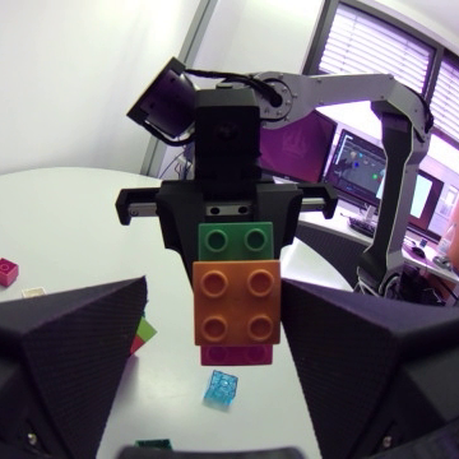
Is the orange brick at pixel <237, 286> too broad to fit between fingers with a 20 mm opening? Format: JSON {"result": true}
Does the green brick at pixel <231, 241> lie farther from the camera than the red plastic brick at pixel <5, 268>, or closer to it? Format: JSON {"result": "closer"}
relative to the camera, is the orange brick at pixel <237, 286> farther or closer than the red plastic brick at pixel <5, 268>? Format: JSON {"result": "closer"}
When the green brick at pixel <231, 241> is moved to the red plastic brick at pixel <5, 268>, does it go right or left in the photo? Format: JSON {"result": "left"}
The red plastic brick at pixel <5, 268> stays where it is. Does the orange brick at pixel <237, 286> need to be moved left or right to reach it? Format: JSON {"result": "left"}
